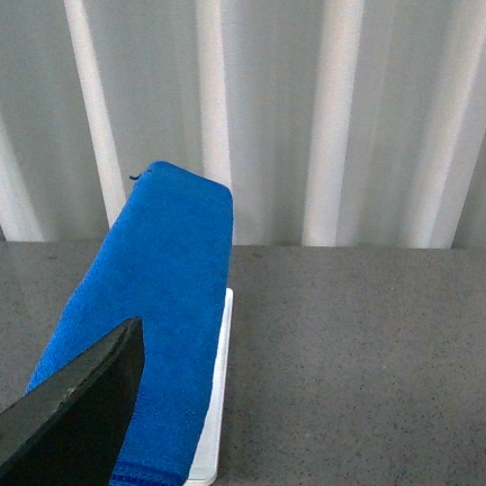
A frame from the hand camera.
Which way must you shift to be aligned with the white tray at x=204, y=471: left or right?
Left.
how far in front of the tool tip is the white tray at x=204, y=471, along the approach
~0.148 metres.
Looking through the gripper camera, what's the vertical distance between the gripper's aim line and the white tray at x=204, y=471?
0.279 metres down.
